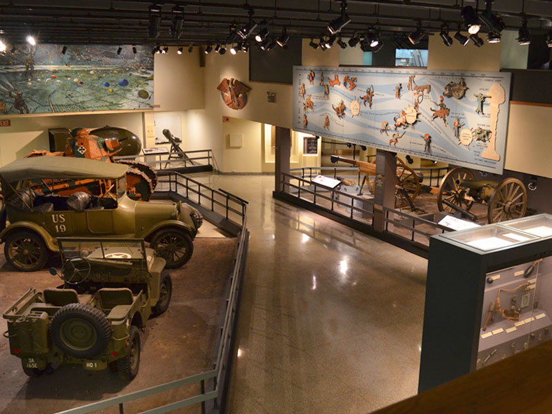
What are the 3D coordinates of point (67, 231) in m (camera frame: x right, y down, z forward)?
(-4.31, 0.51, 11.38)

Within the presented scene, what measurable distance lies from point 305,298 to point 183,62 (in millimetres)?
15538

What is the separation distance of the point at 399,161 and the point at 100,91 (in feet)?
38.3

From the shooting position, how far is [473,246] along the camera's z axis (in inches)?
233

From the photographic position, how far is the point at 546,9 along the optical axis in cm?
982

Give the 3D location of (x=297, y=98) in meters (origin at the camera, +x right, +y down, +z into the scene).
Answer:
(0.68, -3.38, 17.12)

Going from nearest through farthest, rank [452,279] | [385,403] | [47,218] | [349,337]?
[452,279]
[385,403]
[349,337]
[47,218]

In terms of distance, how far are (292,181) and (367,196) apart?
492cm

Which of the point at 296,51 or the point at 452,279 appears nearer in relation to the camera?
the point at 452,279

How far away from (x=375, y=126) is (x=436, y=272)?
8.42 m

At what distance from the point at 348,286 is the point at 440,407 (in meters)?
9.96

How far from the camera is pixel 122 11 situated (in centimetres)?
934

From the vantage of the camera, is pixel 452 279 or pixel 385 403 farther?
pixel 385 403

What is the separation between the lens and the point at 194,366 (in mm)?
7984

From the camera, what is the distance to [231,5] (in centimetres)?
825

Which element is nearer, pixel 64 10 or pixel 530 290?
pixel 530 290

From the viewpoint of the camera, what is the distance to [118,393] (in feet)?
23.8

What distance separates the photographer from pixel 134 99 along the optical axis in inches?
858

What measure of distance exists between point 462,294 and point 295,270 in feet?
20.5

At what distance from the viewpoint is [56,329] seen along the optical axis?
23.0 ft

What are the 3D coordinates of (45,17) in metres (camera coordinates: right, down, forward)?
(-4.71, -3.88, 11.27)

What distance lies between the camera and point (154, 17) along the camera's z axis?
880 cm

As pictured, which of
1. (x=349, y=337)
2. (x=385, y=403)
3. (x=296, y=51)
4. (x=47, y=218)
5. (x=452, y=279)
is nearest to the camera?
(x=452, y=279)
